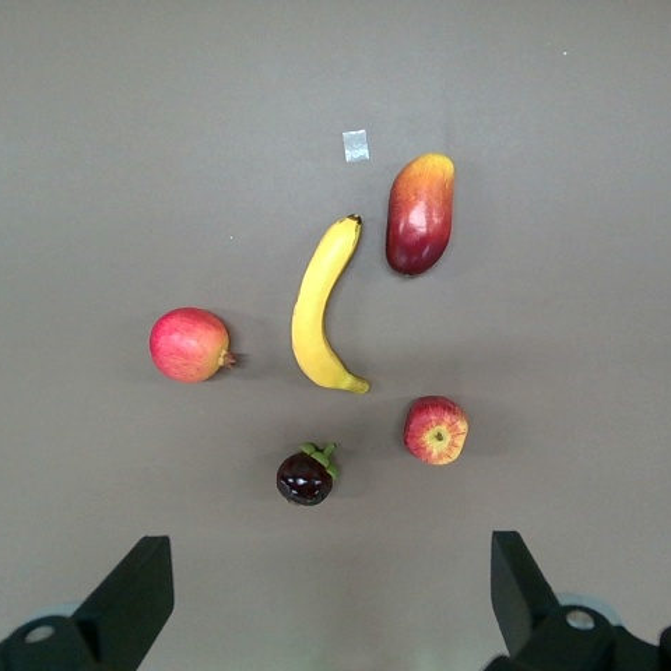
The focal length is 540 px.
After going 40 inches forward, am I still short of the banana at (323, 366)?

nope

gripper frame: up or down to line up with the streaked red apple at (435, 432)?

To aim directly at the streaked red apple at (435, 432), the end effector must shift, in its own frame, down.

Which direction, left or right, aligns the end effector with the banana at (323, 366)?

Looks like left.

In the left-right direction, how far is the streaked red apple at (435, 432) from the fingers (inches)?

It's 3.0 inches to the right.

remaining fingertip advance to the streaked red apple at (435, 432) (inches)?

The streaked red apple at (435, 432) is 15.1 inches ahead.

